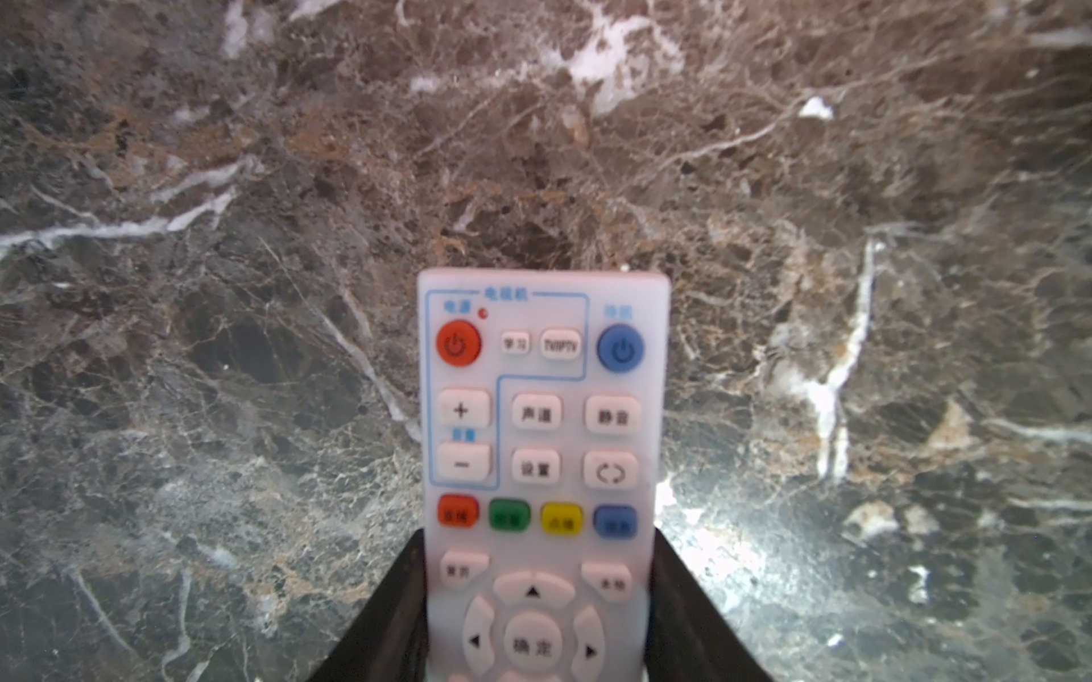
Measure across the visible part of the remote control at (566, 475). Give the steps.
Actual span ≈ 4.6 cm
Edge pixels: (424, 475), (657, 475)
Apparent span = 657 - 424 = 233 px
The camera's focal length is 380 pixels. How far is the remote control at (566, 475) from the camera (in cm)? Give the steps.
Distance from the camera = focal length · actual span / apparent span = 380 · 4.6 / 233 = 7.5 cm
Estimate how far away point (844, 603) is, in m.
0.126
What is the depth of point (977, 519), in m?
0.121
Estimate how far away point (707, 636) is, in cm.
6.0
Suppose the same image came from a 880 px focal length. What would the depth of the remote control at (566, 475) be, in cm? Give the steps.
Distance from the camera = focal length · actual span / apparent span = 880 · 4.6 / 233 = 17.4 cm
